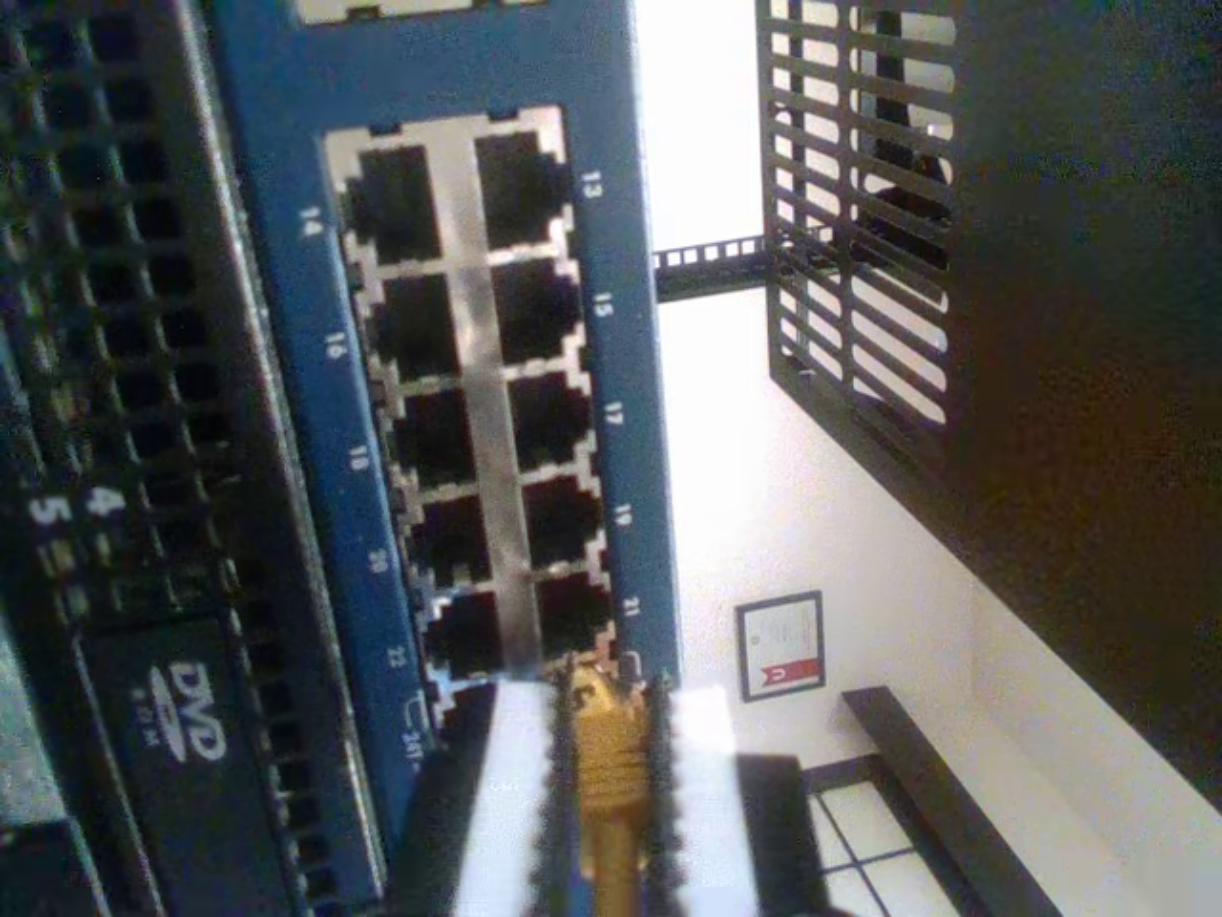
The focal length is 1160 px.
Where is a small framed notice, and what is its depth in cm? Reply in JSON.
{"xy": [778, 629], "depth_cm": 398.3}
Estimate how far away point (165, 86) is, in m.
0.11
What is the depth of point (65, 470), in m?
0.12
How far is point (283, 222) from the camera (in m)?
0.12
